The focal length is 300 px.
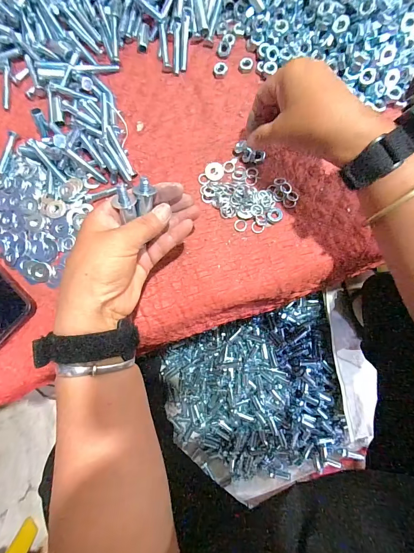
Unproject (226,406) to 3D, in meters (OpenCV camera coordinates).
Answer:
(0.044, 0.297, 0.688)

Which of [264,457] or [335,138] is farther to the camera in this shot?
[264,457]

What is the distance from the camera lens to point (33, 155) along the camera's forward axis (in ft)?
1.193

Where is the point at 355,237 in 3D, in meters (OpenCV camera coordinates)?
(0.160, -0.042, 0.326)

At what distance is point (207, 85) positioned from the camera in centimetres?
37.8

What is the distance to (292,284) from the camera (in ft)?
1.103

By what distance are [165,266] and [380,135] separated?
0.226 meters

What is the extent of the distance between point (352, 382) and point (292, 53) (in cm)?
63.0

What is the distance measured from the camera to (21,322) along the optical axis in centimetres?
33.5

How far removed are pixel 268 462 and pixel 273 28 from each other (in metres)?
0.783

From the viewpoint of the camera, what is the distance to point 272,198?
1.110 feet

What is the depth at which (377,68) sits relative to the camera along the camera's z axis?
1.109ft

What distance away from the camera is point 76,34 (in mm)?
390

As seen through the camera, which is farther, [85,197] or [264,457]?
[264,457]

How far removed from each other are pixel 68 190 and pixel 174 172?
126 mm

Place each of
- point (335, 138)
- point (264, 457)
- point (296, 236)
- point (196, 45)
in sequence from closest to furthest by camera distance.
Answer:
1. point (335, 138)
2. point (296, 236)
3. point (196, 45)
4. point (264, 457)

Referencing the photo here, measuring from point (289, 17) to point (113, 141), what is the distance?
0.815ft

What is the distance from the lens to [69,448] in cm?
22.1

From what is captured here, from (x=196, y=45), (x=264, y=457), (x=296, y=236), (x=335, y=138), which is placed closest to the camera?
(x=335, y=138)

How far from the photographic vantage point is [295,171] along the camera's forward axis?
0.347m

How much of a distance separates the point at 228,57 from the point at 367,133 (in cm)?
25.0

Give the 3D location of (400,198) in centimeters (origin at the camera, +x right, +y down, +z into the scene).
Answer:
(14.5, -5.8, 22.7)

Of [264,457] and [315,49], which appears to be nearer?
[315,49]
